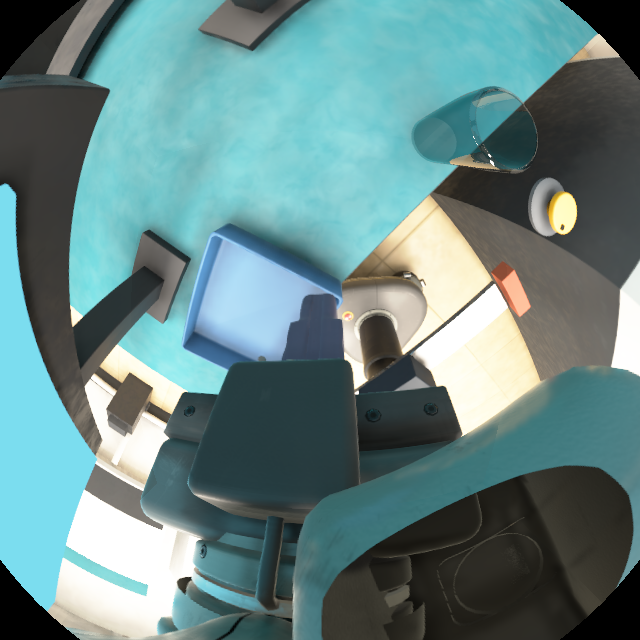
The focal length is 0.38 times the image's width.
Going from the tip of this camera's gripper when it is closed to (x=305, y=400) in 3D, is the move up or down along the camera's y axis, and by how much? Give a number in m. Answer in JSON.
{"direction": "down", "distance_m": 0.021}

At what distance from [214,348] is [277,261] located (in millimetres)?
240

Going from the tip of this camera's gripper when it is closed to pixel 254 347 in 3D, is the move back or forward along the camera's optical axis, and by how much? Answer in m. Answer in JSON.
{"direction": "forward", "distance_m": 0.290}

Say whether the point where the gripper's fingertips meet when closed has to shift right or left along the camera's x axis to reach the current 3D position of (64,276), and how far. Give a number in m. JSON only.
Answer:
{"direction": "left", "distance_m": 0.176}

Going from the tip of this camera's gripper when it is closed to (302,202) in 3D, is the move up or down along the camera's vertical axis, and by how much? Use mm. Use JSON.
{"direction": "up", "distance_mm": 154}

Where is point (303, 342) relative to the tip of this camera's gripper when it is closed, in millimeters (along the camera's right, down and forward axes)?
(-8, 16, -47)

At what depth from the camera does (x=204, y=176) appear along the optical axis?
10.77 inches

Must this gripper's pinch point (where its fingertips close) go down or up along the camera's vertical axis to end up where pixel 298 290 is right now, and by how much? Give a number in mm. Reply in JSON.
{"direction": "up", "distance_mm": 41}

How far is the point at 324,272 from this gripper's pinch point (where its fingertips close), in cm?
20.3

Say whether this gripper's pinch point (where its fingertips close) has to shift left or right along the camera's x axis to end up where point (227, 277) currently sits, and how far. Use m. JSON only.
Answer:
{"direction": "left", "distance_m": 0.149}

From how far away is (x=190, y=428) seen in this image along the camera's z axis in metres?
0.065

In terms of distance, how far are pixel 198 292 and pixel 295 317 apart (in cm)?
16.5

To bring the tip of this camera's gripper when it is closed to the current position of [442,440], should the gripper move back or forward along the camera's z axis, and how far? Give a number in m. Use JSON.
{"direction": "back", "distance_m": 0.103}

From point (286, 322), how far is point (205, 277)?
0.156 metres

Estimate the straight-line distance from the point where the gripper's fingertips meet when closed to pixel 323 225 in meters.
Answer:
0.203

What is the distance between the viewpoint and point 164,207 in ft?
0.973

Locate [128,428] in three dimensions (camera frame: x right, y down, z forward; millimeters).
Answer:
(-1795, 1017, 1593)

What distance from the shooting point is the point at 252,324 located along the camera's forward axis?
41.6cm

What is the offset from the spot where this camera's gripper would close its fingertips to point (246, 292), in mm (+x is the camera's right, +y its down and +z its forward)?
(-120, -40, 220)

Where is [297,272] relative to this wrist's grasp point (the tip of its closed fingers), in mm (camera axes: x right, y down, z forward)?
(-30, -56, 146)
